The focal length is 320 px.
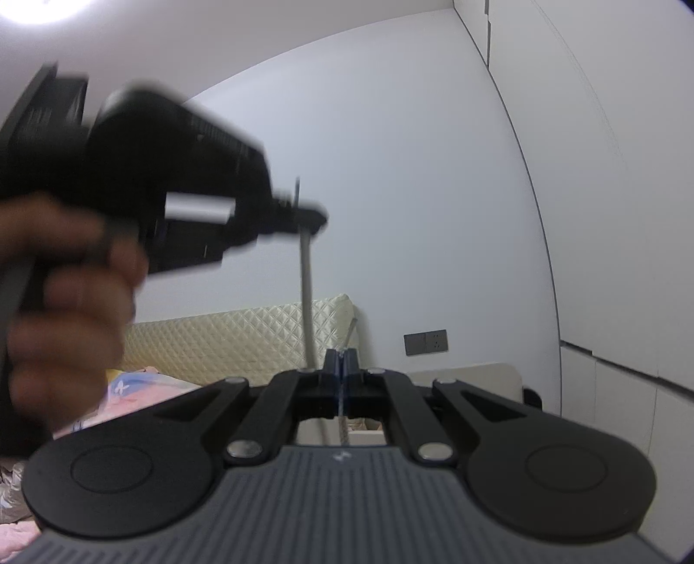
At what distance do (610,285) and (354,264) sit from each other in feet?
3.224

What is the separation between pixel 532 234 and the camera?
3.704 ft

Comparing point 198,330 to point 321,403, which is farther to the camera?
point 198,330

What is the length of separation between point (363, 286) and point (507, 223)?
65.2 centimetres

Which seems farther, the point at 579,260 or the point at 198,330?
the point at 198,330

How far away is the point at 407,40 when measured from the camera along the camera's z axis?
1.327 meters

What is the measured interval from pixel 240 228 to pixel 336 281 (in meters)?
1.216

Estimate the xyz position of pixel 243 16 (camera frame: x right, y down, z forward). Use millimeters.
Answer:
(-519, -1435, 1275)

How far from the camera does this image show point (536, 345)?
3.600 feet

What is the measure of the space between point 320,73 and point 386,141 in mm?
596

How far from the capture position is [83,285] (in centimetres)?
10.5

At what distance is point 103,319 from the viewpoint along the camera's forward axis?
11.3 centimetres

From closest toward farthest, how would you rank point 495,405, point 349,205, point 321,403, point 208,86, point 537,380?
point 495,405 → point 321,403 → point 537,380 → point 349,205 → point 208,86

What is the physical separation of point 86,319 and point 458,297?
1257 millimetres

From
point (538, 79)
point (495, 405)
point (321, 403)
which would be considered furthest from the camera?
point (538, 79)

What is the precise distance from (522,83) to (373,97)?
731 mm

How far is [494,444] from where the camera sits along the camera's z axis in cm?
5.4

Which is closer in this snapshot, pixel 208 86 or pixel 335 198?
pixel 335 198

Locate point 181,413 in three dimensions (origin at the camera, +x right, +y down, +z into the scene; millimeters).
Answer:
(-39, 33, 68)

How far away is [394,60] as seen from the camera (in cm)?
134.7

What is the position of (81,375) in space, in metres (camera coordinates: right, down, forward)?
(-0.112, 0.042, 0.104)

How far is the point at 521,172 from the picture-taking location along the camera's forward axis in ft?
3.763

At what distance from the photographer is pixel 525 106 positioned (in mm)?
921
